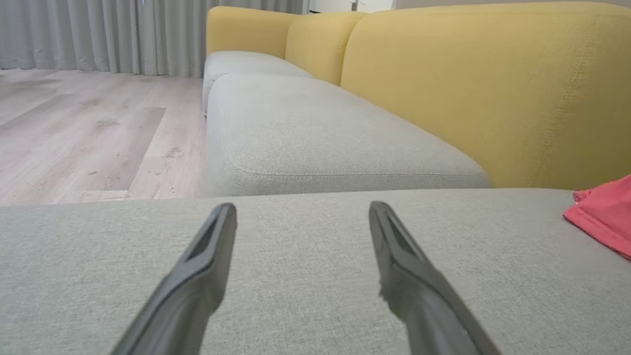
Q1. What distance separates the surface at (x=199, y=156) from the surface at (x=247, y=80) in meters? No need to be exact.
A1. It comes to 0.4 meters.

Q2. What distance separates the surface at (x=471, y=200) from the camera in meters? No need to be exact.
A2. 0.4 meters, roughly.

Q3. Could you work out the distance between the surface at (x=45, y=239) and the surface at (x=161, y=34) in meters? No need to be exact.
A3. ~3.4 meters

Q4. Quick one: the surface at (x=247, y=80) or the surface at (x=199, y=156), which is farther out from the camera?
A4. The surface at (x=199, y=156) is further away.

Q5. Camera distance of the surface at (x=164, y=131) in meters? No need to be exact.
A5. Close to 1.7 meters.

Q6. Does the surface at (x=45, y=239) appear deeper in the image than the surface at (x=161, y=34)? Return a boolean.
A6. False

